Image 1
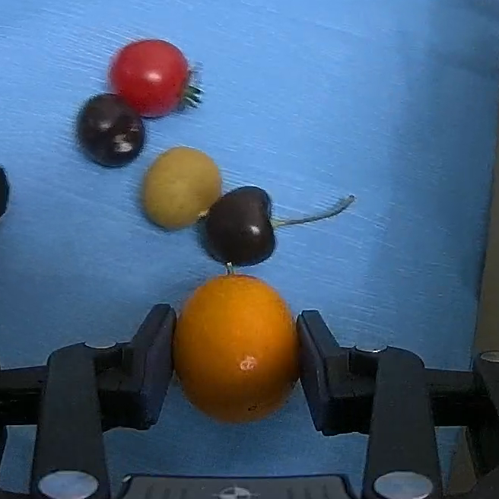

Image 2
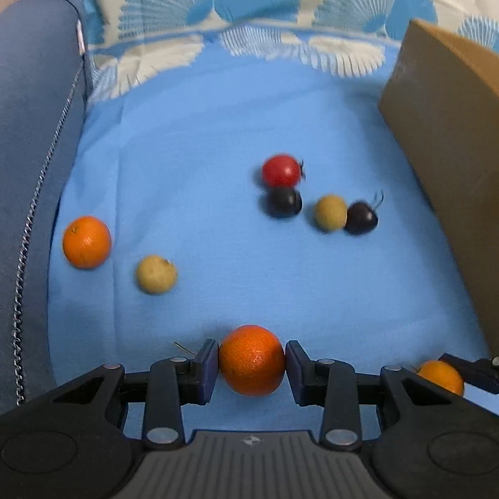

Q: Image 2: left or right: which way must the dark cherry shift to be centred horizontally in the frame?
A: left
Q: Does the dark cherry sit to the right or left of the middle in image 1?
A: left
